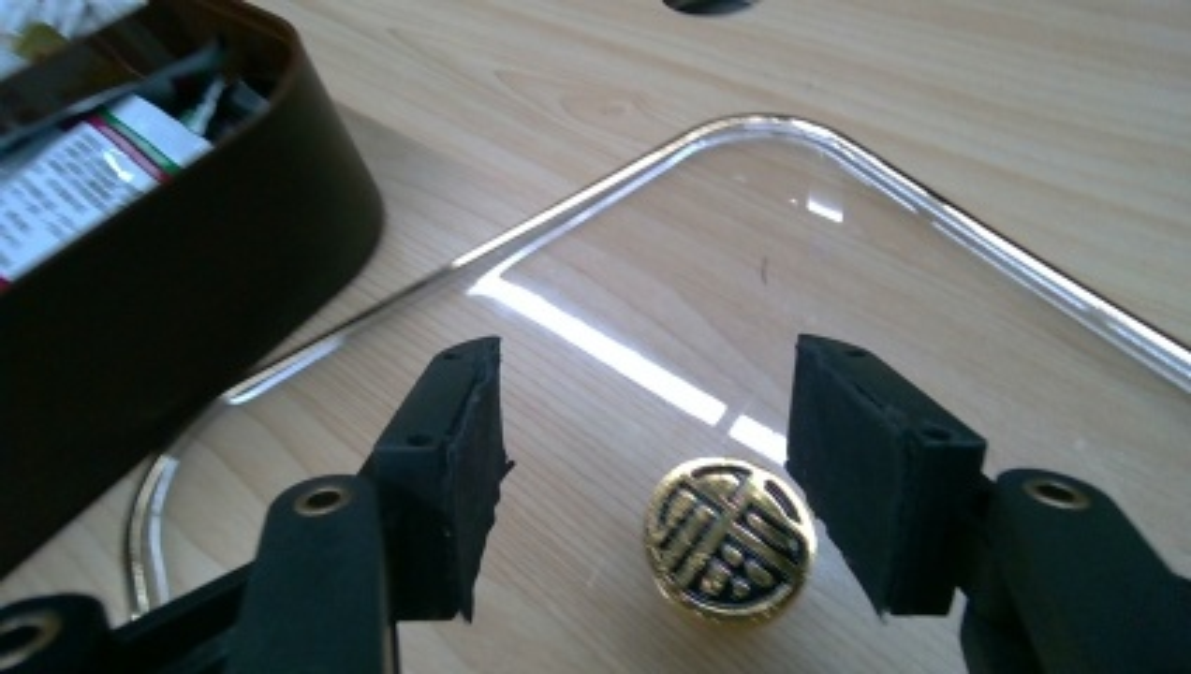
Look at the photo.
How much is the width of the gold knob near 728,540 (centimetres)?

4.0cm

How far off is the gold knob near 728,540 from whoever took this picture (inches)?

5.7in

